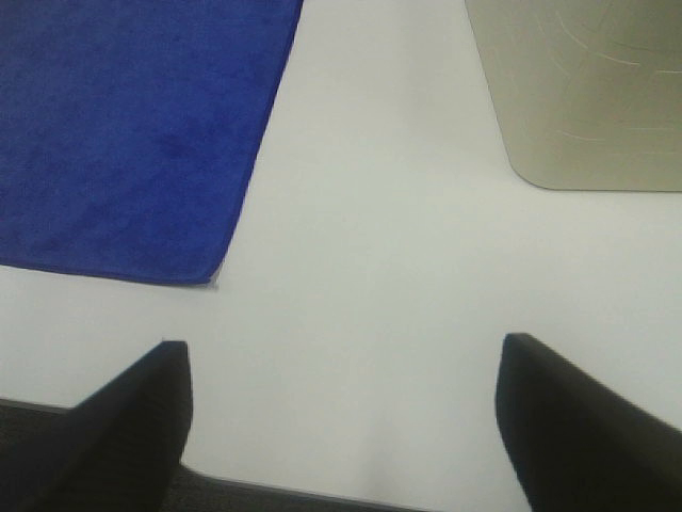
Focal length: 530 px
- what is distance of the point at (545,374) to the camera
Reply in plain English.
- Along the camera's viewing axis, the point at (545,374) is 97 mm out.
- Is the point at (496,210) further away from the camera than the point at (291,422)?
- yes
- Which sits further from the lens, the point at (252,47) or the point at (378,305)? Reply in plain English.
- As for the point at (378,305) and the point at (252,47), the farther away is the point at (252,47).
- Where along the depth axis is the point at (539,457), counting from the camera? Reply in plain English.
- The point at (539,457) appears at a camera distance of 101 mm.
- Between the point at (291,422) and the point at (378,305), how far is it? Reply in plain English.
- A straight line from the point at (378,305) to the point at (291,422) would be 98 mm long.
